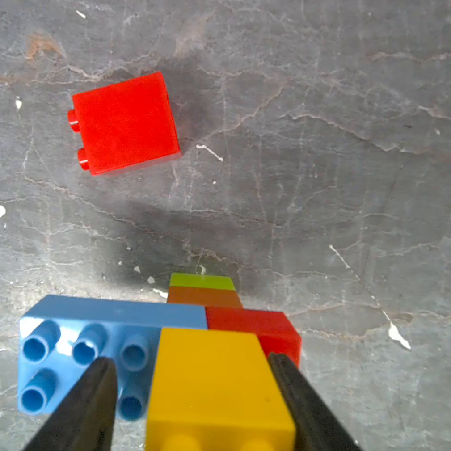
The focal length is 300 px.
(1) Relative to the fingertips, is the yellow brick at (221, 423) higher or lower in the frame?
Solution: lower
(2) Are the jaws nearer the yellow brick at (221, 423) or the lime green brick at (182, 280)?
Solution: the yellow brick
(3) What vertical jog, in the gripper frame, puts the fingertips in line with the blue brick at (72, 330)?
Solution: up 0.4 cm
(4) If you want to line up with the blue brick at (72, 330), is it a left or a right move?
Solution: left
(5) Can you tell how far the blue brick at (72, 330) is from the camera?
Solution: 10.3 cm
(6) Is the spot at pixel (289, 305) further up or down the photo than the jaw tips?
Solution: up
